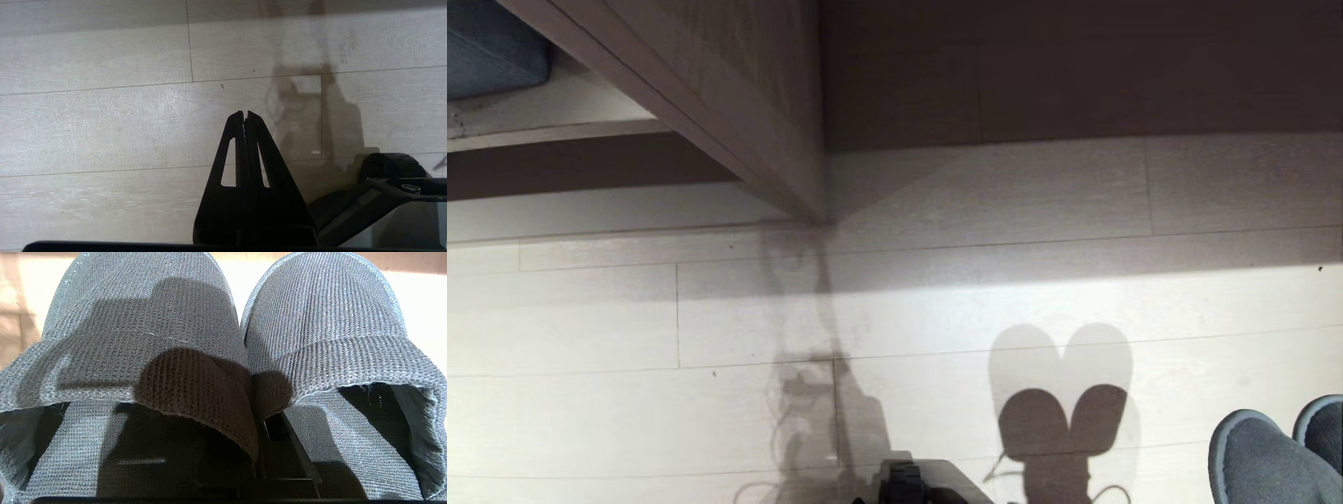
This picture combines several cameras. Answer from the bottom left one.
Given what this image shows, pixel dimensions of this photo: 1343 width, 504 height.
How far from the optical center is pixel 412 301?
18.85 inches

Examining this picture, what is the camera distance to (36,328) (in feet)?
1.554

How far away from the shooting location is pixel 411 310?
1.582ft
